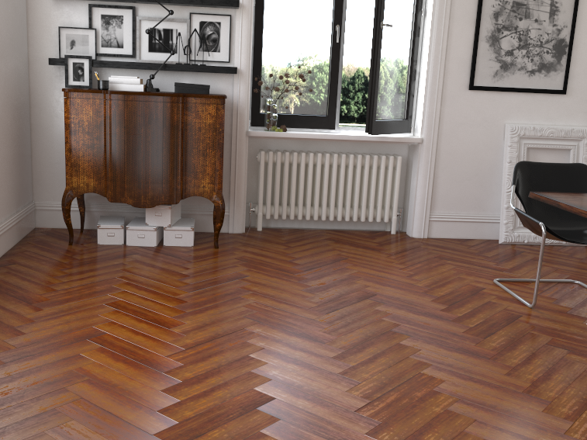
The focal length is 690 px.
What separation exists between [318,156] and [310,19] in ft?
3.92

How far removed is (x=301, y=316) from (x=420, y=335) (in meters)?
0.69

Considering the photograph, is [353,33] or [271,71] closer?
[271,71]

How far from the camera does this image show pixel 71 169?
206 inches

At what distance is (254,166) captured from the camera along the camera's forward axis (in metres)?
6.42

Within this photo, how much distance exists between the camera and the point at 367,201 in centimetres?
647

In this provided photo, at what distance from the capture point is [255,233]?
20.1 ft

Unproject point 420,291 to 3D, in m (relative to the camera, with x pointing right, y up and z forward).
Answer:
(0.85, -0.48, 4.63)

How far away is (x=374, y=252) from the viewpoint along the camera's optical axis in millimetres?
5662

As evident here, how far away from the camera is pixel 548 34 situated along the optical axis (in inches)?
240

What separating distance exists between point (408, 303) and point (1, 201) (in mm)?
2986

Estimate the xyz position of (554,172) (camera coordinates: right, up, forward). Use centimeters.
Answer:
(181, 33, 484)

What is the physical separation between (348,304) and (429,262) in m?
1.39

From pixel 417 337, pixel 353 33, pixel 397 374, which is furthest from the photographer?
pixel 353 33

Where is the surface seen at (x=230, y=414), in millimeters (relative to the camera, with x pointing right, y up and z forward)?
(-254, -787, 2749)

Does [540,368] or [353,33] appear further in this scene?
[353,33]

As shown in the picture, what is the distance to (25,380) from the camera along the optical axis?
9.65 ft

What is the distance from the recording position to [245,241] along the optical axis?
5799 millimetres

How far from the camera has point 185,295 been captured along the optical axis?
168 inches

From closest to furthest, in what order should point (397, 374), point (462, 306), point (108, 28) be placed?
point (397, 374) → point (462, 306) → point (108, 28)

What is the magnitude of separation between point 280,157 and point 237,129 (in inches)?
19.2

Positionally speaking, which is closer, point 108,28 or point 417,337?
point 417,337

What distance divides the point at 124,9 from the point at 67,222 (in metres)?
1.80
